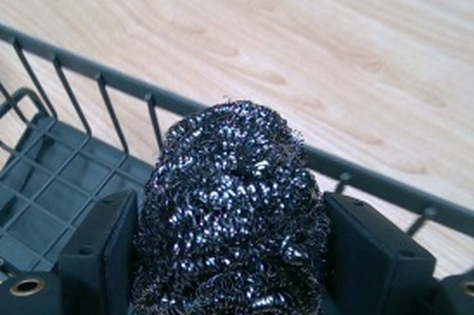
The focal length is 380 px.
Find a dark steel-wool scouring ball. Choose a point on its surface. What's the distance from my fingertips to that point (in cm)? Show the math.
Where the fingertips would meet: pixel (228, 229), depth ≈ 11.2 cm
Dark steel-wool scouring ball: pixel (232, 229), depth ≈ 7.5 cm
Forward = object depth - fingertip depth = 7.5 - 11.2 = -3.7 cm
Right of the fingertips ≈ -0.2 cm
Down from the fingertips ≈ -0.2 cm
Distance = sqrt(forward^2 + right^2 + down^2) = sqrt((-3.7)^2 + (-0.2)^2 + (-0.2)^2) = 3.7 cm
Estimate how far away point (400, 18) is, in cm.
31.1
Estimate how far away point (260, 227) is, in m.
0.076
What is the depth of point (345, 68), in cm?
28.8
